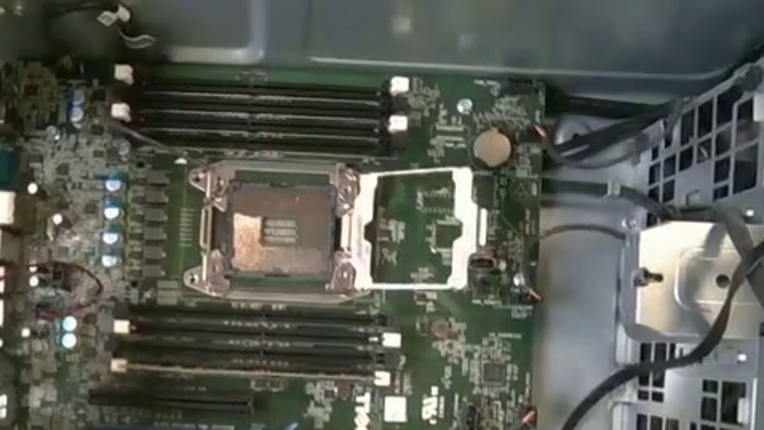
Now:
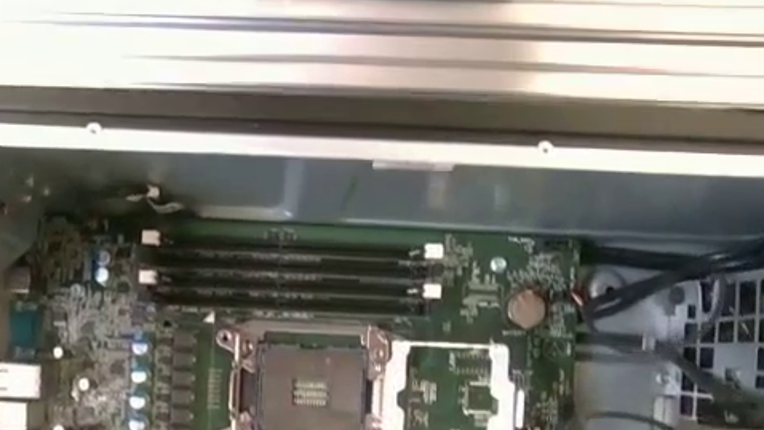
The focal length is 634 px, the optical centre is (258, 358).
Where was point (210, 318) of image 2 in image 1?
[182, 160]
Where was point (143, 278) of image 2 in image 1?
[116, 113]
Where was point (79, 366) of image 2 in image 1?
[54, 207]
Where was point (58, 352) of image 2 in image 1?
[32, 188]
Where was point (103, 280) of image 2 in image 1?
[77, 121]
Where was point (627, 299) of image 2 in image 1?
[593, 146]
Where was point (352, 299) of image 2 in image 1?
[321, 139]
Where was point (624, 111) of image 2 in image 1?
out of view
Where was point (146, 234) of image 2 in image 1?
[119, 68]
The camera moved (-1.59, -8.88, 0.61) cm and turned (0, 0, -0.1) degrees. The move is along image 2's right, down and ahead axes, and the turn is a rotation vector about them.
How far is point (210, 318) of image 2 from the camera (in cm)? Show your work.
Same point in image 1: (182, 160)
Lens distortion: small
Without the rotation = (182, 160) rotated by (0, 0, 0.1) degrees = (182, 160)
Disparity in y = 160 − 318 = -158 px
Pixels from centre = 160 − 358 = -198 px
Depth = (focal length × move down − pixels from centre × move ahead) / disparity = (634 × (-8.88) − (-198) × 0.61) / (-158) = (-5629.92 − (-120.78)) / (-158) = -5509.14 / (-158) = 34.9 cm
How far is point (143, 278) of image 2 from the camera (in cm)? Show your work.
Same point in image 1: (116, 113)
Lens distortion: small
Without the rotation = (116, 113) rotated by (0, 0, 0.1) degrees = (116, 113)
Disparity in y = 113 − 278 = -165 px
Pixels from centre = 113 − 358 = -245 px
Depth = (focal length × move down − pixels from centre × move ahead) / disparity = (634 × (-8.88) − (-245) × 0.61) / (-165) = (-5629.92 − (-149.45)) / (-165) = -5480.47 / (-165) = 33.2 cm
